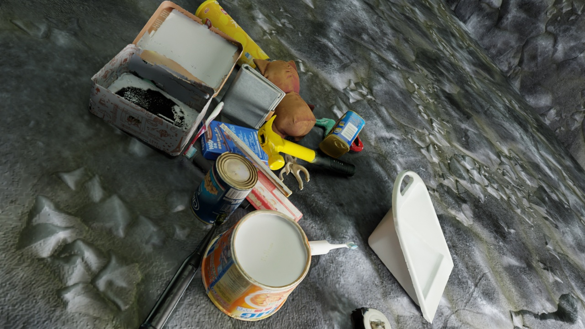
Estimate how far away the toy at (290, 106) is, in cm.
95.2
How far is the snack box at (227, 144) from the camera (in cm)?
84.1
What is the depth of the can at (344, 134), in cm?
97.8
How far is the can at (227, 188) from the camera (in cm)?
69.1
